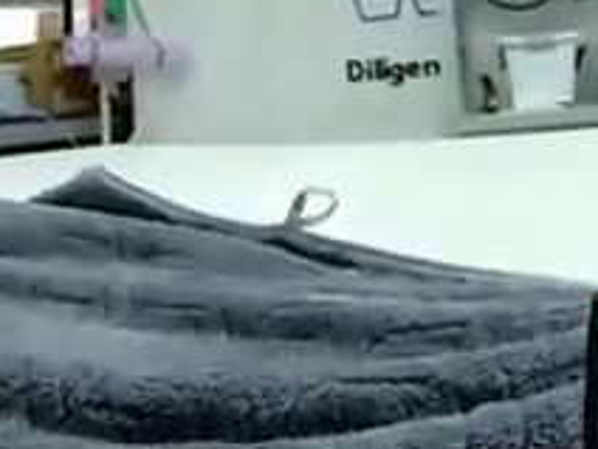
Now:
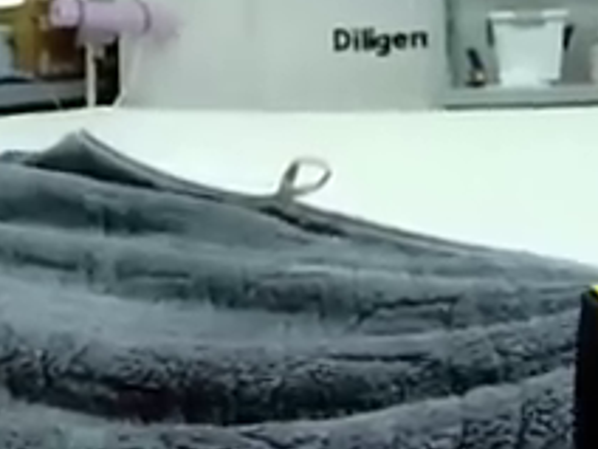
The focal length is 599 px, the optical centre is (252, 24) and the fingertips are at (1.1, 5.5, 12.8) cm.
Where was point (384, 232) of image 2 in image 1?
[394, 260]
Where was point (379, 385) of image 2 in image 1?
[387, 406]
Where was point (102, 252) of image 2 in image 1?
[119, 287]
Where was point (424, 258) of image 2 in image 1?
[434, 284]
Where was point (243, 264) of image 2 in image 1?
[257, 294]
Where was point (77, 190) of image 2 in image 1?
[93, 225]
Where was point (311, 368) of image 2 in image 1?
[322, 391]
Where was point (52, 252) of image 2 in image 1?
[69, 287]
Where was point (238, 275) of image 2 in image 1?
[252, 305]
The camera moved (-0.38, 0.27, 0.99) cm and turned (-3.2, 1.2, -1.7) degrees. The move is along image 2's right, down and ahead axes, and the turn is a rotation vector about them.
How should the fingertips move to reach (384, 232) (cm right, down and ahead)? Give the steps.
Same point in image 1: (394, 260)
Lens distortion: too large to triangulate
Estimated depth ≈ 32.2 cm
Right of the camera ≈ 7.6 cm
Down from the camera ≈ 11.9 cm
From the fingertips = (right, down, depth) - fingertips = (7.6, 11.9, 32.2) - (1.1, 5.5, 12.8) = (6.5, 6.4, 19.4) cm
Is that point where the fingertips would close? no
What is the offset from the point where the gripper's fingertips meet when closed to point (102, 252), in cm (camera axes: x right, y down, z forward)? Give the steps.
Same point in image 1: (119, 287)
Lens distortion: too large to triangulate
Estimated depth ≈ 27.9 cm
Right of the camera ≈ -7.5 cm
Down from the camera ≈ 11.5 cm
From the fingertips = (right, down, depth) - fingertips = (-7.5, 11.5, 27.9) - (1.1, 5.5, 12.8) = (-8.6, 6.0, 15.1) cm
Is that point where the fingertips would close? no
